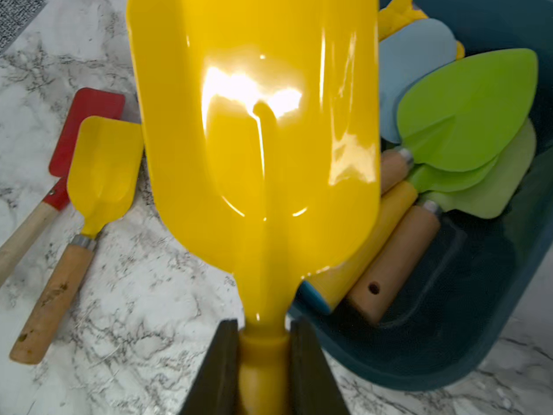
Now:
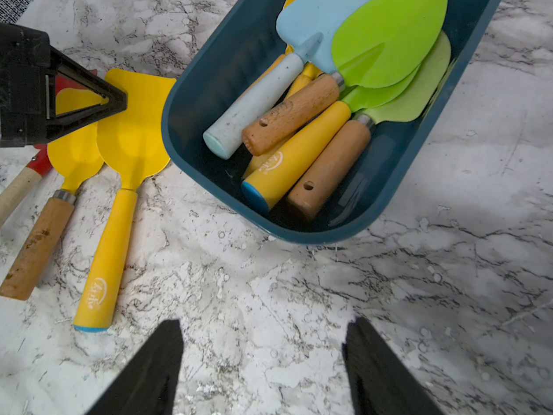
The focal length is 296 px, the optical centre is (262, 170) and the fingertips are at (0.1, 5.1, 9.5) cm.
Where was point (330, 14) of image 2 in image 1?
[396, 74]
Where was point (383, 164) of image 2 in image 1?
[450, 262]
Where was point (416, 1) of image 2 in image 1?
[500, 75]
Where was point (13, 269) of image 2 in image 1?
[27, 328]
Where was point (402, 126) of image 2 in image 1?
[477, 221]
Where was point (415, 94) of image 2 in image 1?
[495, 186]
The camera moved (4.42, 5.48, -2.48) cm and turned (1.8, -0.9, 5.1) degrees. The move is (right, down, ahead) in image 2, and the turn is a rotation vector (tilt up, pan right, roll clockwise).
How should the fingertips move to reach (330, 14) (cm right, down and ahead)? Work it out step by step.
Same point in image 1: (396, 74)
Lens distortion: small
Corrected for the turn = (396, 74) rotated by (-1.8, 0.9, -5.1) degrees = (392, 72)
Shift in x = 392 - 330 = 62 px
Pixels from centre = 392 - 262 = 130 px
Depth = (focal length * move right - pixels from centre * move ahead) / shift = (296 * 4.42 - 130 * (-2.48)) / 62 = (1308.32 - (-322.4)) / 62 = 1630.72 / 62 = 26.3 cm
Right of the camera ~ 6.1 cm
Down from the camera ~ -12.9 cm
Offset = (right, down, depth) - fingertips = (6.1, -12.9, 26.3) - (0.1, 5.1, 9.5) = (6.0, -18.0, 16.8) cm
Would closing now pinch that exact spot? no
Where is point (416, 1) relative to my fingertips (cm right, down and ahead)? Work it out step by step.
Same point in image 1: (500, 75)
Lens distortion: small
Corrected for the turn = (500, 75) rotated by (-1.8, 0.9, -5.1) degrees = (496, 63)
Shift in x = 496 - 416 = 80 px
Pixels from centre = 496 - 262 = 234 px
Depth = (focal length * move right - pixels from centre * move ahead) / shift = (296 * 4.42 - 234 * (-2.48)) / 80 = (1308.32 - (-580.32)) / 80 = 1888.64 / 80 = 23.6 cm
Right of the camera ~ 12.4 cm
Down from the camera ~ -12.6 cm
Offset = (right, down, depth) - fingertips = (12.4, -12.6, 23.6) - (0.1, 5.1, 9.5) = (12.3, -17.7, 14.1) cm
Would closing now pinch that exact spot? no
